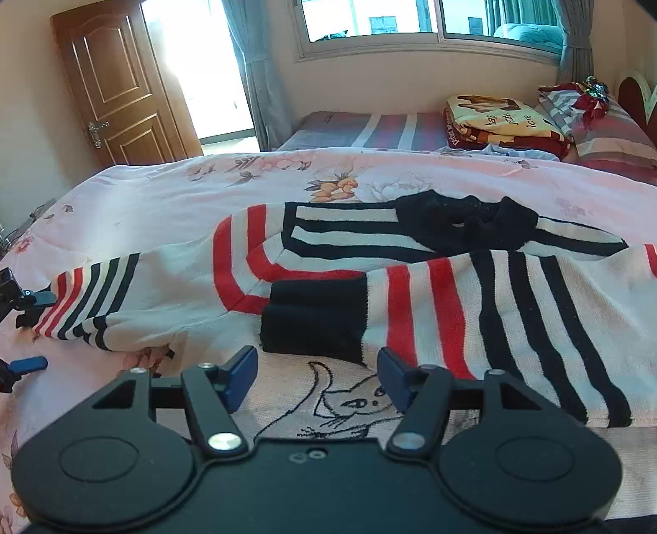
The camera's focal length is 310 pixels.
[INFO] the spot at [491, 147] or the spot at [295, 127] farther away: spot at [295, 127]
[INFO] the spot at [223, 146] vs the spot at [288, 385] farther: spot at [223, 146]
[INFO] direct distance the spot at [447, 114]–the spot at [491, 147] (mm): 550
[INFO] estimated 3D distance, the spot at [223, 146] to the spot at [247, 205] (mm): 2937
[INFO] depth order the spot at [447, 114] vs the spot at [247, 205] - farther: spot at [447, 114]
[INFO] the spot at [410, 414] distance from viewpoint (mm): 66
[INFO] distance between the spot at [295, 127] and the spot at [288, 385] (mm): 1859
